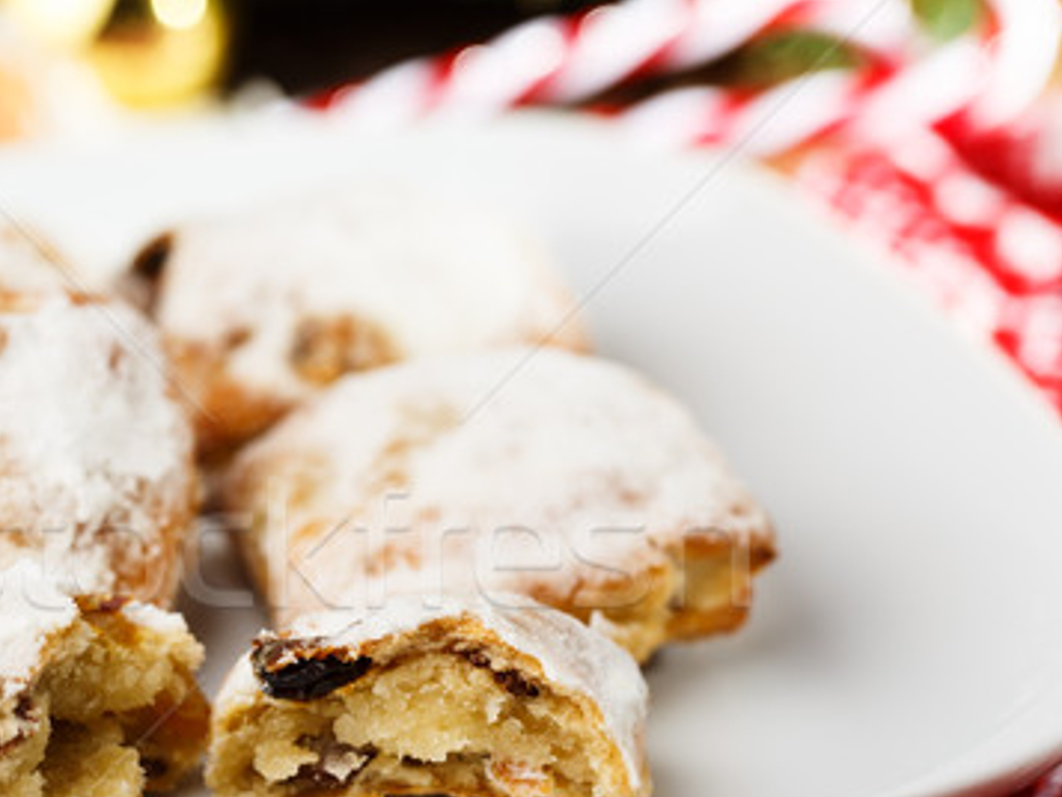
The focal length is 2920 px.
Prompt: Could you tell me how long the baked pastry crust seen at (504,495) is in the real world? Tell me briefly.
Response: It comes to about 70 mm.

